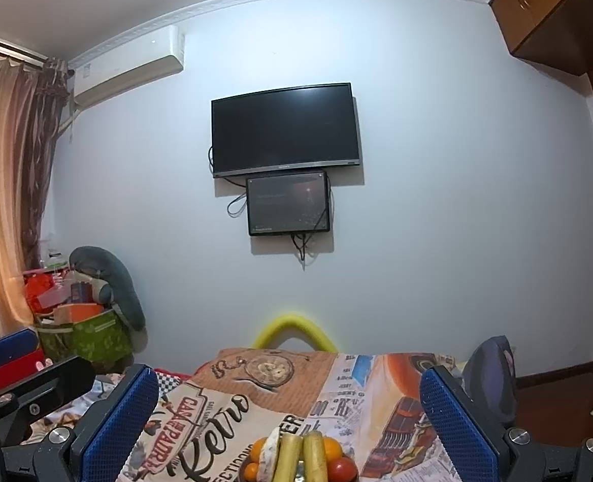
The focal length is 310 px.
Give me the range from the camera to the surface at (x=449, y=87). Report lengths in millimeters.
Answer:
~1421 mm
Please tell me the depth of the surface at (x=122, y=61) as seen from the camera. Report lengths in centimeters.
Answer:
~151.7 cm
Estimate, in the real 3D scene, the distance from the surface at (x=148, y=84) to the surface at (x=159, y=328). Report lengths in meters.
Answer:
~1.524 m
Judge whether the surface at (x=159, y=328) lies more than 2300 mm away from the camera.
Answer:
nope
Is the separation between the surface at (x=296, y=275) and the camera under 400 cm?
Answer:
yep
